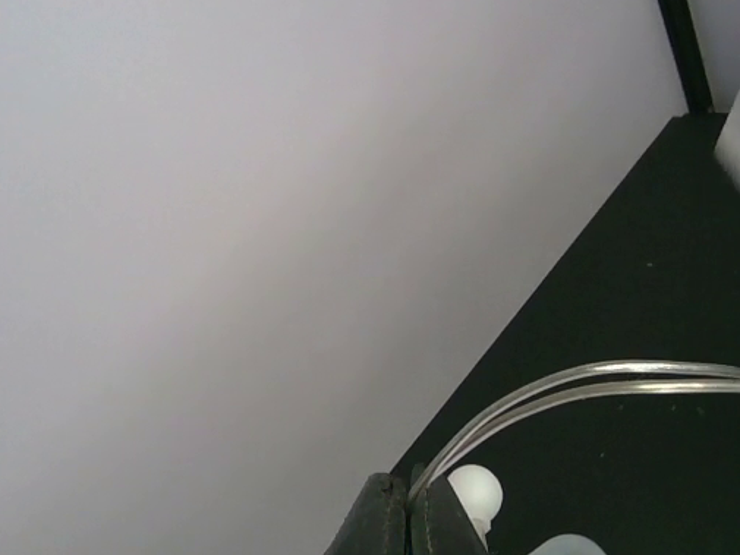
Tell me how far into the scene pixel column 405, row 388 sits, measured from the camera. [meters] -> Pixel column 405, row 388 sits about 0.789 m away.
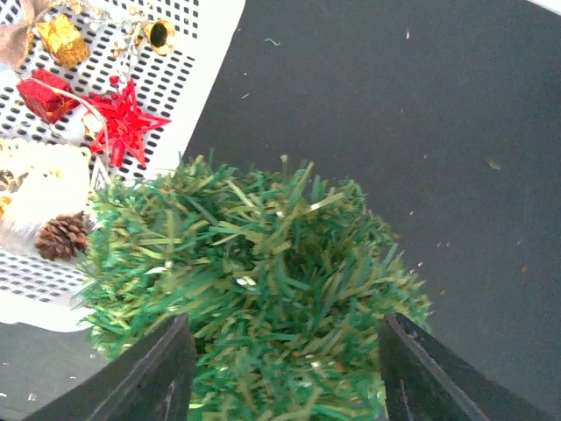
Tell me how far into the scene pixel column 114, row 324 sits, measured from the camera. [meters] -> Pixel column 114, row 324 sits about 0.143 m away.
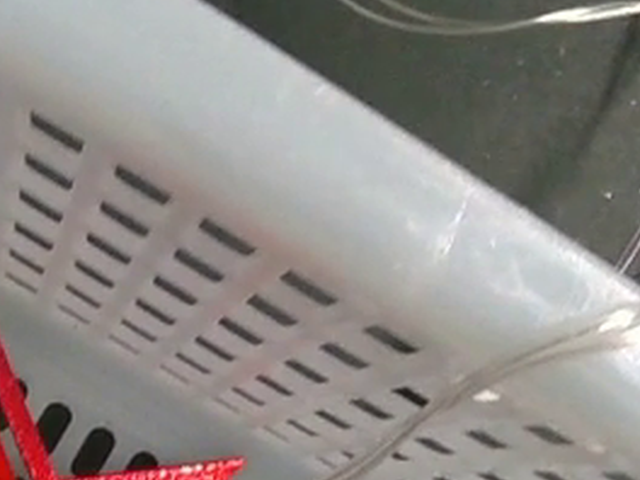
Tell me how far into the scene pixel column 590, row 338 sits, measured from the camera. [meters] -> Pixel column 590, row 338 sits about 0.091 m away.
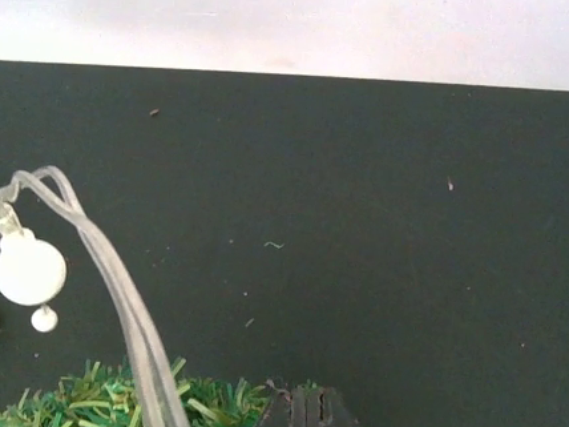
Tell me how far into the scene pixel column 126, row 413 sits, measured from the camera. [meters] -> Pixel column 126, row 413 sits about 0.180 m away.
